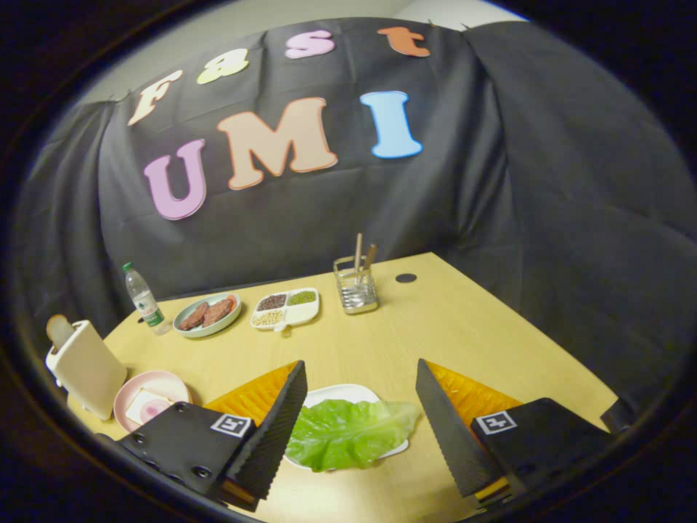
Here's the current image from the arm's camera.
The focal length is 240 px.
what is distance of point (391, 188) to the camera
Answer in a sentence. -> The distance between the lens and point (391, 188) is 770mm.
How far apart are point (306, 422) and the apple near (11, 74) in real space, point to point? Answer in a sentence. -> This photo doesn't show any apple.
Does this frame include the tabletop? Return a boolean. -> true
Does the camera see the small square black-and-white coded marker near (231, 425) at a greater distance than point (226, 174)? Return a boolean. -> false
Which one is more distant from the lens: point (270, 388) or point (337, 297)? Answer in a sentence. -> Between point (270, 388) and point (337, 297), the greater distance from the camera belongs to point (337, 297).
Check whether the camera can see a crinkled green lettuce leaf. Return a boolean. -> true
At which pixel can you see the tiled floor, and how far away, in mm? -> There isn't a tiled floor in this view.
